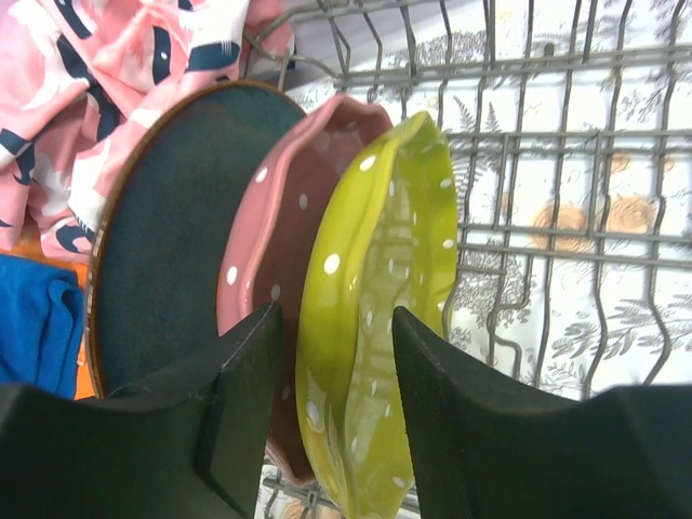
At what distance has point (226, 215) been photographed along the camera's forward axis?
213mm

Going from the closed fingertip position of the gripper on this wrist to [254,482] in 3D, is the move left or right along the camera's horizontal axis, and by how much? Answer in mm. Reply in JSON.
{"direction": "left", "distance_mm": 20}

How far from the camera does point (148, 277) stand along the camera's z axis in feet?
0.593

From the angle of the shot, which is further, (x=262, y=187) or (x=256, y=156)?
(x=256, y=156)

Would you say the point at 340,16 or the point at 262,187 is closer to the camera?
the point at 262,187

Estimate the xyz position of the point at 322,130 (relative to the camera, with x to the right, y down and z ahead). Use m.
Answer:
(-0.006, -0.055, 0.175)

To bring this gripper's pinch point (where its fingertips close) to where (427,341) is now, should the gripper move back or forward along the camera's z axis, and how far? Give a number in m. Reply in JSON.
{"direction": "back", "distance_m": 0.041}

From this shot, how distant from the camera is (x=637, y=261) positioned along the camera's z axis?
0.862 feet

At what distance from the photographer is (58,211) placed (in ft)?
1.194

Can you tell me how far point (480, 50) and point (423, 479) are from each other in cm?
32.7

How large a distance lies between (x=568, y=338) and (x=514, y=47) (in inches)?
8.52

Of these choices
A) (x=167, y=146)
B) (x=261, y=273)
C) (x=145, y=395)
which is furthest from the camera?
(x=167, y=146)

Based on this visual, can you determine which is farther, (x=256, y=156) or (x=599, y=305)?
(x=599, y=305)

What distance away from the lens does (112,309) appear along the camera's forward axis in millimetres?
158

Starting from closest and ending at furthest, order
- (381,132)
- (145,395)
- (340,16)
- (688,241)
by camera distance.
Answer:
1. (145,395)
2. (381,132)
3. (688,241)
4. (340,16)

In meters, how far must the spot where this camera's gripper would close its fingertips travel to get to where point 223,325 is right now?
0.041

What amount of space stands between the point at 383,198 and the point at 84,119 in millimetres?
277

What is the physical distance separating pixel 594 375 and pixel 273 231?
0.769ft

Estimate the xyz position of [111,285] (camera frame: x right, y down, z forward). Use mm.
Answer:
(-83, 8, 156)

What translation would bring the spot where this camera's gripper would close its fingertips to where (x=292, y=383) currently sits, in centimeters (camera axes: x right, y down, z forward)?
(-1.6, 2.8, 1.4)

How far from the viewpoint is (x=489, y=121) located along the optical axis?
31.5 cm

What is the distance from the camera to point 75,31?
0.287 metres

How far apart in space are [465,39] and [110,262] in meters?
0.310

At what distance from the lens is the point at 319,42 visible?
1.173 feet

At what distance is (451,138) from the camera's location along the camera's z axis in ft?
1.060

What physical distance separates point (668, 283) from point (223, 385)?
28.7 cm

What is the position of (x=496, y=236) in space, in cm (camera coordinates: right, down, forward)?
(11.3, -1.9, 30.0)
